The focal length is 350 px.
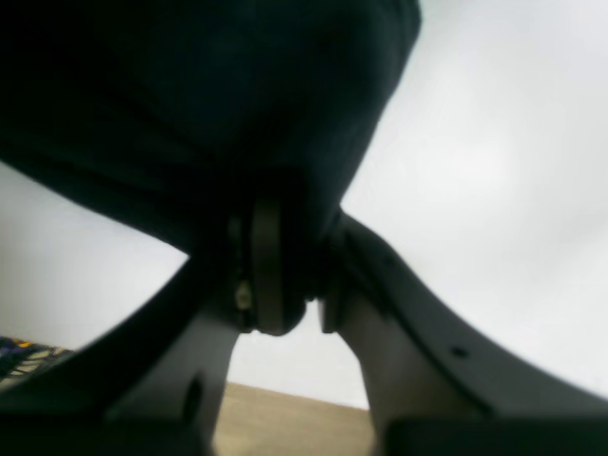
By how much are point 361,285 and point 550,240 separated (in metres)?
0.112

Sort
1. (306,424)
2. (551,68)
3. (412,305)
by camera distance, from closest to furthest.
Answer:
(412,305) < (551,68) < (306,424)

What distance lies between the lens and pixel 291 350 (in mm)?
158

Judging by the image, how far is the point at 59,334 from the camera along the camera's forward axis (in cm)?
15.2

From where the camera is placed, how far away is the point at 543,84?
0.127 metres

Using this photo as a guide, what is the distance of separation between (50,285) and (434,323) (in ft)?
0.514

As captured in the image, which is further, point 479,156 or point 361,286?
point 479,156

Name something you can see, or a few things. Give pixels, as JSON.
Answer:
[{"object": "black cloth", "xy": [176, 94]}]

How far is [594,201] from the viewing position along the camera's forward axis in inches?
5.52

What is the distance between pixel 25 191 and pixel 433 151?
0.529 ft

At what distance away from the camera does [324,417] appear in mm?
1067

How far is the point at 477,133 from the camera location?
133mm

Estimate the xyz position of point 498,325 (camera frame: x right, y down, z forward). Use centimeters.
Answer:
(8.7, 4.4, 15.7)

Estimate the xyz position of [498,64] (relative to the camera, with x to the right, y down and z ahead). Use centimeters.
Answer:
(7.0, -5.9, 12.5)

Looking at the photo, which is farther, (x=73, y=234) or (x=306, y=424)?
(x=306, y=424)

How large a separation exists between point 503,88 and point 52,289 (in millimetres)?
198

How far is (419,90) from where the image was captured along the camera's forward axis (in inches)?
5.03

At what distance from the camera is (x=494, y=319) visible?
0.157m
